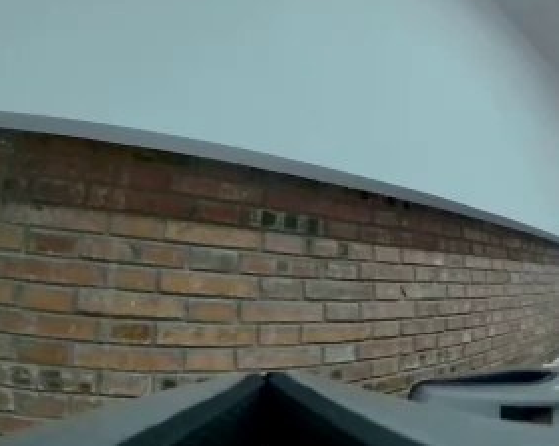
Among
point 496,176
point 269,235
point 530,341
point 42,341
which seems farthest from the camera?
point 530,341

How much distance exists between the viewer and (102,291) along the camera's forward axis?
0.574m

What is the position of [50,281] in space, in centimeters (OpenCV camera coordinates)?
(-48.0, 12.2, 53.0)

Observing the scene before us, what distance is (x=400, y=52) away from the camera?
92.6 centimetres

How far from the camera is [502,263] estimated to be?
1.259m

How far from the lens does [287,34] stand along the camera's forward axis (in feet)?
2.349

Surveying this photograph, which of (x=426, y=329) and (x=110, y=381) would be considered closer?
(x=110, y=381)

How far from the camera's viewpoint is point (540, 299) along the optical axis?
144.0 cm

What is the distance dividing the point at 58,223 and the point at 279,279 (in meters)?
0.533

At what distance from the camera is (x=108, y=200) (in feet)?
2.004

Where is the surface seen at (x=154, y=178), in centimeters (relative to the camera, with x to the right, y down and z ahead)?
(-29.0, -10.6, 66.2)

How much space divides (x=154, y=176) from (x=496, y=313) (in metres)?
1.477

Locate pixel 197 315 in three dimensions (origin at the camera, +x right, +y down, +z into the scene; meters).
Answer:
(-0.186, 0.212, 0.654)

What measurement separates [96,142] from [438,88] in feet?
3.657

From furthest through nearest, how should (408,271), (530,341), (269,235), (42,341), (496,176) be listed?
(530,341)
(496,176)
(408,271)
(269,235)
(42,341)

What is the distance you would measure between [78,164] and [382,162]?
2.468ft

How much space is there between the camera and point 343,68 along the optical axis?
0.781 m

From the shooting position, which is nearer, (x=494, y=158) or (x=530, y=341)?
(x=494, y=158)

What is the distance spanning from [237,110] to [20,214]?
523 mm

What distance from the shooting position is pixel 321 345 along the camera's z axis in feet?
2.531

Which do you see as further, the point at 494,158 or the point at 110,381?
the point at 494,158

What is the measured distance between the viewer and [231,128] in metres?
0.605

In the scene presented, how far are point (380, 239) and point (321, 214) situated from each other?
0.231 metres
